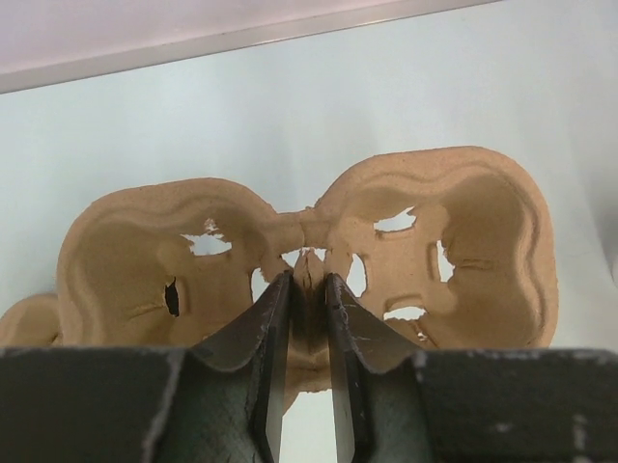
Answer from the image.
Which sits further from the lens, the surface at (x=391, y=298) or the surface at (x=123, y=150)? surface at (x=123, y=150)
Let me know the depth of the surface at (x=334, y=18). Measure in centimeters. 42.7
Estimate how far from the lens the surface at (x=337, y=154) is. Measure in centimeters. 40.6
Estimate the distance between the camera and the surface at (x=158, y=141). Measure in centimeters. 40.3
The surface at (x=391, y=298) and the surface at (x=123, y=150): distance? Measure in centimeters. 34.4
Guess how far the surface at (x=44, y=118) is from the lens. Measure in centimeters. 40.3
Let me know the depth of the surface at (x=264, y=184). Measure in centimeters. 40.0
